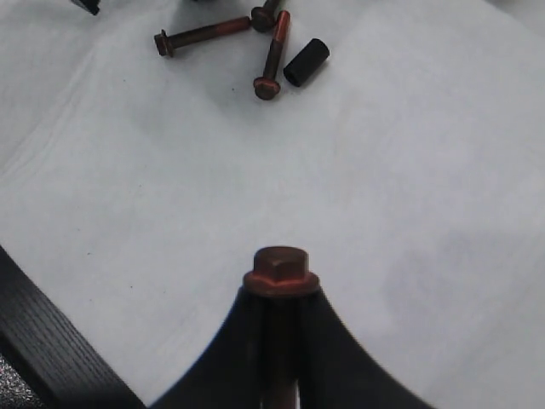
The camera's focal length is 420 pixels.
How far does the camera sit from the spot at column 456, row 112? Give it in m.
0.281
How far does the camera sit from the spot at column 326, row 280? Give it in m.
0.259
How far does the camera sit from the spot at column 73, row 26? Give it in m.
0.293
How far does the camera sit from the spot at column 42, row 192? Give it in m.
0.271
